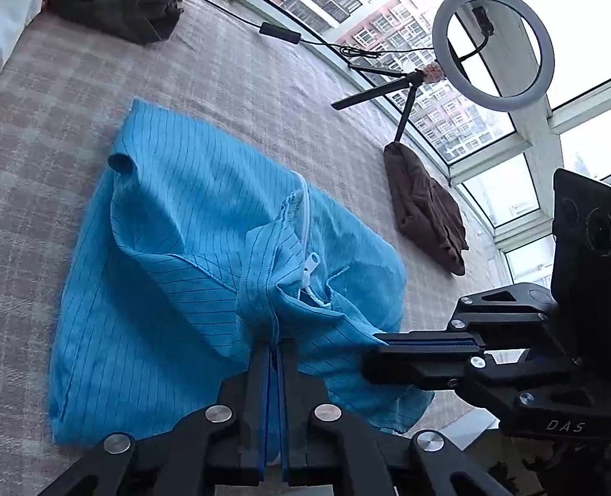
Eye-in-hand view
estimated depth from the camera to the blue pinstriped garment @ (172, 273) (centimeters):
14.5
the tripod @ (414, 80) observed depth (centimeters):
54.7
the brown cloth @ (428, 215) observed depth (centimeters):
53.5
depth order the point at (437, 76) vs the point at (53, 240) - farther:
point at (437, 76)
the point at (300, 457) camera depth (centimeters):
6.4
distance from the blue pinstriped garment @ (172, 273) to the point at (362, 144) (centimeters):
48.3
